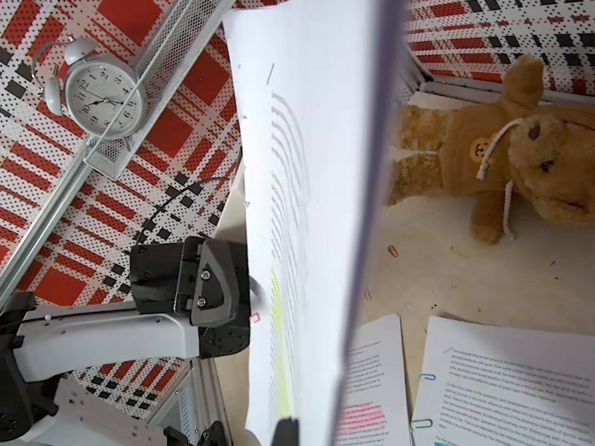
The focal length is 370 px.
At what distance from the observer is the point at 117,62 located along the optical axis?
55.9 centimetres

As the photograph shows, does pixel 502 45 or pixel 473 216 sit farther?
pixel 502 45

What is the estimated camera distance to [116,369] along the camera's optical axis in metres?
0.830

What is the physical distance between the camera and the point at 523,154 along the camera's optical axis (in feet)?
1.363

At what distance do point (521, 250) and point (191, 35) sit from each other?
57.1 cm

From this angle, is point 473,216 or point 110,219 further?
point 110,219

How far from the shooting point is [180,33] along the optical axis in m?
0.604

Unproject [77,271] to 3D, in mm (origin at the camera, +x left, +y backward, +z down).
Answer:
(434, -721, 90)

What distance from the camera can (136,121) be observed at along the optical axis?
0.576 meters

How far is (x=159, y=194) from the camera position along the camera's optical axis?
0.723 m

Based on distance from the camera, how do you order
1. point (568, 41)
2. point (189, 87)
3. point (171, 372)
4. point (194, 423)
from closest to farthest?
1. point (568, 41)
2. point (189, 87)
3. point (194, 423)
4. point (171, 372)

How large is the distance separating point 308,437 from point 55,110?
0.606m

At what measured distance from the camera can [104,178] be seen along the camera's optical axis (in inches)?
26.74

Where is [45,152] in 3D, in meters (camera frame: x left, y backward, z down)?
(0.428, -0.629, -0.110)

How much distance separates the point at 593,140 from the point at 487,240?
15.4 cm

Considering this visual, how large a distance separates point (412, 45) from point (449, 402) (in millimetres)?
621

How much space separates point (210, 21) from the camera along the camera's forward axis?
0.593 m

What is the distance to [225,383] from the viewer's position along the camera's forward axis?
2.451 ft

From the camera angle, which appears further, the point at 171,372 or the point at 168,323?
the point at 171,372

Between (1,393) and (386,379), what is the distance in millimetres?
444

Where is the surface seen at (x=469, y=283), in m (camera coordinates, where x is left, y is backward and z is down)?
(-0.228, -0.485, 0.075)

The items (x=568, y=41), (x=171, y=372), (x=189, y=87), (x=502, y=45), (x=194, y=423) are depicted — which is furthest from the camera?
(x=171, y=372)

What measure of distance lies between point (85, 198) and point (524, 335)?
0.716 meters
